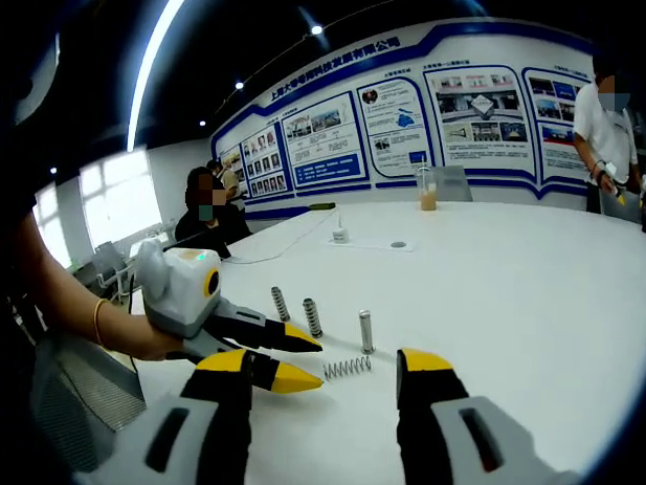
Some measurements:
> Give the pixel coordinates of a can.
I don't see any can in this image.
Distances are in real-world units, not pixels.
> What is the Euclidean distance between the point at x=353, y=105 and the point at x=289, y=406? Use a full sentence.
The distance from the point at x=353, y=105 to the point at x=289, y=406 is 8.5 feet.
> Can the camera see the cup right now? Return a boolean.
True
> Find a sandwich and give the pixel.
The camera can't see the sandwich from here.
